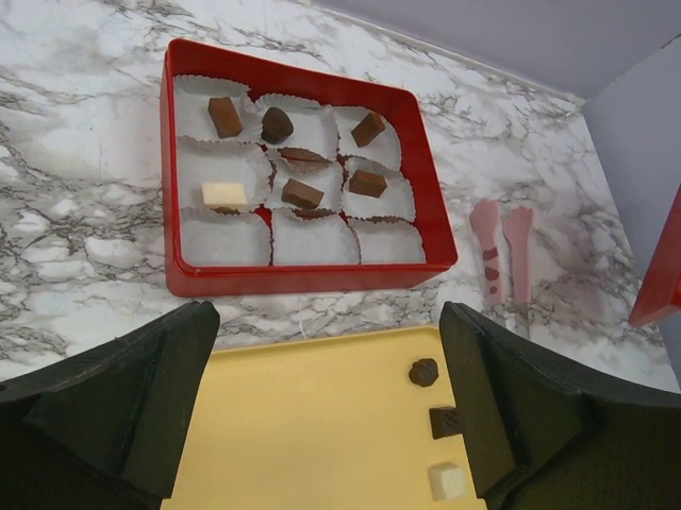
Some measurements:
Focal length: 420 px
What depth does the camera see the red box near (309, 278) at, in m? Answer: 0.334
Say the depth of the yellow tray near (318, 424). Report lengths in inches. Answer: 13.3
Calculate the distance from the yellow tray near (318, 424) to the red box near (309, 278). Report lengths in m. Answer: 0.119
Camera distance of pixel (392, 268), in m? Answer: 0.354
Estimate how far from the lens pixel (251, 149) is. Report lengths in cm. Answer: 38.0
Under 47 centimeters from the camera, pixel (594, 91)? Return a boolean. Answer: false
